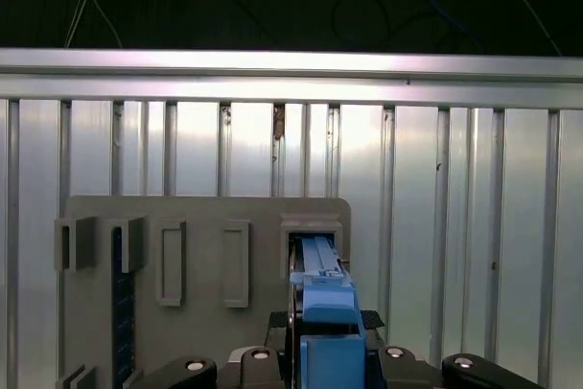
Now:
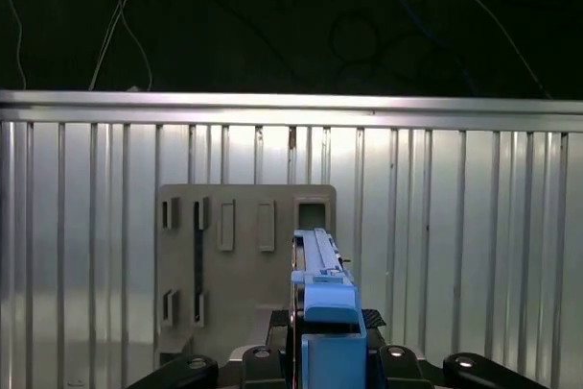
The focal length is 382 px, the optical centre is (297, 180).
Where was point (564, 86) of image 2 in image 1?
out of view
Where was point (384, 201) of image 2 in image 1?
[426, 224]
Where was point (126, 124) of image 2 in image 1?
[12, 100]
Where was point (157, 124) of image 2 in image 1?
[63, 100]
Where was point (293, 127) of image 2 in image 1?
[281, 104]
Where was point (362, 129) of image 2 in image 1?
[392, 107]
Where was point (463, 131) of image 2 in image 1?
[555, 111]
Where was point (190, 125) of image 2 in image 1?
[115, 101]
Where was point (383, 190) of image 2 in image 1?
[425, 207]
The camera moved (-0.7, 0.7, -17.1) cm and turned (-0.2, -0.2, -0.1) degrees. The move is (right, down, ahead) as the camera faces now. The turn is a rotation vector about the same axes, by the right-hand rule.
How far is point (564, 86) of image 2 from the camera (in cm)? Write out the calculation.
In image 1: out of view, so can't triangulate
Depth by eye ≈ 125.2 cm
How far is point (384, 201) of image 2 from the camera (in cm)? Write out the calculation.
In image 1: (426, 224)
Lens distortion: small
Without the rotation = (426, 224) rotated by (0.2, 0.2, 0.1) degrees = (427, 223)
Parallax in x = 427 − 384 = 43 px
Pixels from centre = 427 − 297 = 130 px
Depth = (focal length × move right − pixels from centre × move ahead) ÷ parallax = (382 × (-0.7) − 130 × (-17.1)) ÷ 43 = (-267.4 − (-2223)) ÷ 43 = 1955.6 ÷ 43 = 45.5 cm
